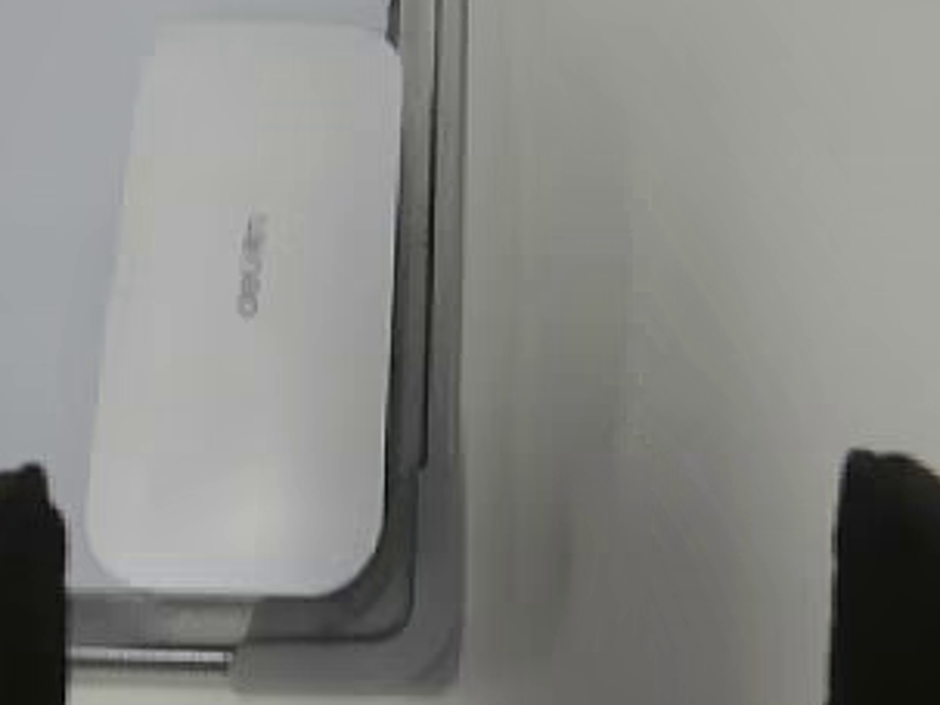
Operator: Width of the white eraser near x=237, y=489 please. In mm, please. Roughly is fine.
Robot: 63 mm
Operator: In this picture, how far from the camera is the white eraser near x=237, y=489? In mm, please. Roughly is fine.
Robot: 314 mm
